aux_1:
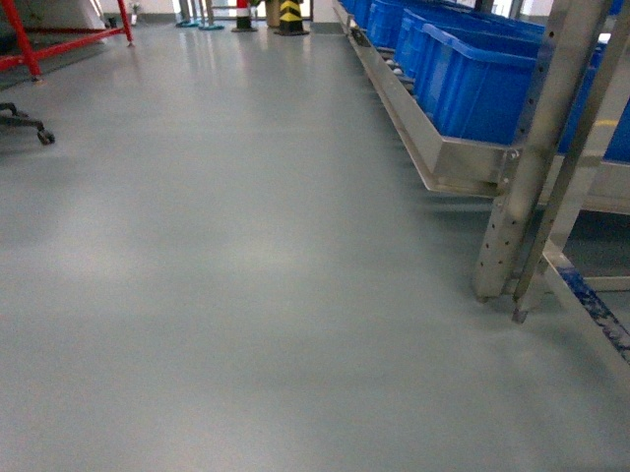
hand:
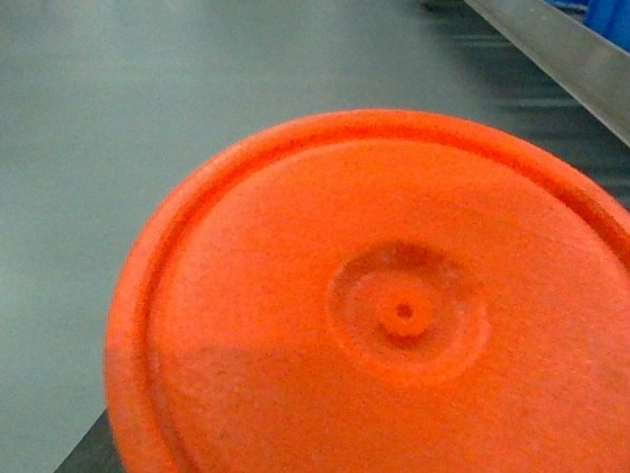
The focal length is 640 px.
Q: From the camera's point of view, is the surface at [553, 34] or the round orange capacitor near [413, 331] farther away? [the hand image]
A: the surface at [553, 34]
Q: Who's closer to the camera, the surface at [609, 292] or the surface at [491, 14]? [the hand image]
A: the surface at [609, 292]
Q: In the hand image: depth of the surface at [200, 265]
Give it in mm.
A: 68 millimetres
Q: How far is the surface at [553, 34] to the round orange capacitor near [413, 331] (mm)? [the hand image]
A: 1159 millimetres
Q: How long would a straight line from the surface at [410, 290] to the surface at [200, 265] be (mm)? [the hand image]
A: 23 millimetres
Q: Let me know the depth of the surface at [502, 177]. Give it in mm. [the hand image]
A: 70 millimetres
